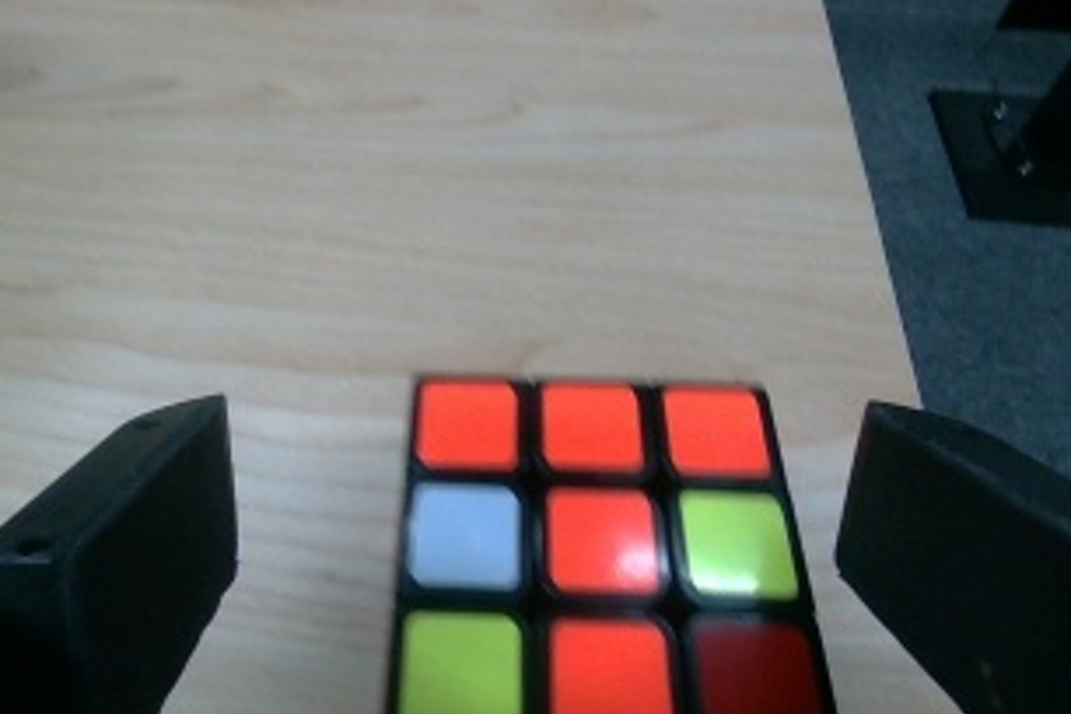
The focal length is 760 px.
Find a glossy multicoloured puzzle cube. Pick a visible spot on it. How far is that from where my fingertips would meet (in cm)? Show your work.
Where the fingertips would meet: pixel (521, 449), depth ≈ 11.2 cm
Glossy multicoloured puzzle cube: pixel (607, 666), depth ≈ 9.4 cm
Ahead = object depth - fingertip depth = 9.4 - 11.2 = -1.8 cm
Right of the fingertips ≈ 0.9 cm
Down from the fingertips ≈ 2.6 cm
Distance = √(ahead² + right² + down²) = √((-1.8)² + 0.9² + 2.6²) = 3.3 cm
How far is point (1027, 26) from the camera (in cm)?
116.3
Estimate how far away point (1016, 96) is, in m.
1.302
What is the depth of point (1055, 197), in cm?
116.3
